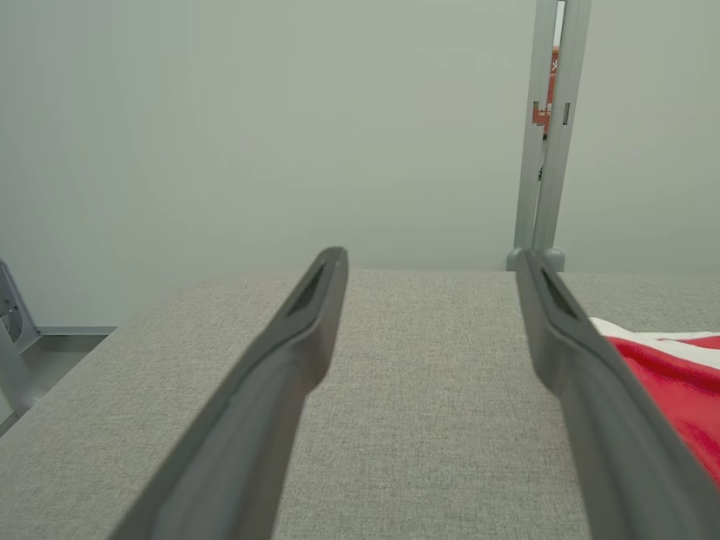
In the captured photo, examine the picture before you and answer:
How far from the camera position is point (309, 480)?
0.252 metres

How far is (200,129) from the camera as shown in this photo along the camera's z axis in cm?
71.3

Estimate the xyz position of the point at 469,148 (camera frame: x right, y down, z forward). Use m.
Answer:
(0.180, -0.200, 0.671)

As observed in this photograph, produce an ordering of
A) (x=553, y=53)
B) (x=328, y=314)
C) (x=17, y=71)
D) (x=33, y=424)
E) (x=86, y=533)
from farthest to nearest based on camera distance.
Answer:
(x=17, y=71) > (x=553, y=53) > (x=33, y=424) > (x=86, y=533) > (x=328, y=314)

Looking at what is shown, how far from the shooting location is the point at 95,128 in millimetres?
732

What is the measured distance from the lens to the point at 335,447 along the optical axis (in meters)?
0.268

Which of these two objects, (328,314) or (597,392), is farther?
(328,314)

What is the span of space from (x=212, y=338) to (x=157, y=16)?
0.527 metres

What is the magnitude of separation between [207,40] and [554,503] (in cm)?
71.3

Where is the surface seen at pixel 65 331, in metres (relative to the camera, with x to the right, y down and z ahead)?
(-0.602, 0.124, 0.957)

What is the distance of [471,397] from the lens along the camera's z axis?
0.285 meters

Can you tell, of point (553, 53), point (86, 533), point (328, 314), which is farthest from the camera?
point (553, 53)

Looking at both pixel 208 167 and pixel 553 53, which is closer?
pixel 553 53

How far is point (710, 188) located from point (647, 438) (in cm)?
81.7

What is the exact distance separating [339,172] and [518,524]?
59.8 cm

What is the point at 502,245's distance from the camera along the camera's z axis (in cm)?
74.9

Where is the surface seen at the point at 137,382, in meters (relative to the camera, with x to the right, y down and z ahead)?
(-0.166, 0.085, 0.349)

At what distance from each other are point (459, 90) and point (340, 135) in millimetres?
202

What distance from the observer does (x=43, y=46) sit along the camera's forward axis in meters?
0.675

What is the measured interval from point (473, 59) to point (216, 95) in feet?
1.325

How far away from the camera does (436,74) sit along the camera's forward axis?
24.47 inches

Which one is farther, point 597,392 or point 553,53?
point 553,53

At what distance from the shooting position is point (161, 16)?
63.4 centimetres
